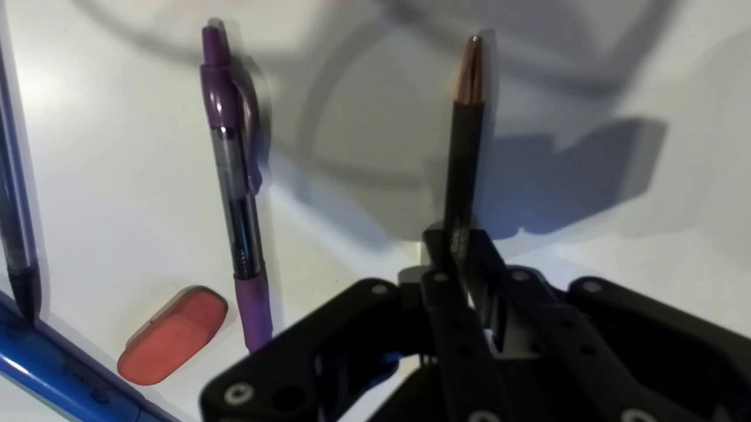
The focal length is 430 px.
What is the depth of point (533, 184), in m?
0.170
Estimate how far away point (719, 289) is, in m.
0.198
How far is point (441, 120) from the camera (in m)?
0.157
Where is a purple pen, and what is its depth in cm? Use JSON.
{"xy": [237, 200], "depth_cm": 15.9}
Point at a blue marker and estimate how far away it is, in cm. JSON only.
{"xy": [65, 370], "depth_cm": 19.3}
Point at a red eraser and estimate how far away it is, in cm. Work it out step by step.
Pixel: (173, 334)
Endpoints: (153, 316), (191, 357)
Apparent size = √((191 − 153)² + (357 − 316)²) = 56 px
Actual size ≈ 2.4 cm
Depth = focal length × actual size / apparent size = 430 × 2.4 / 56 = 18.4 cm
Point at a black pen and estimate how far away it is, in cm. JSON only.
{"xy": [465, 158], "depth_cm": 15.4}
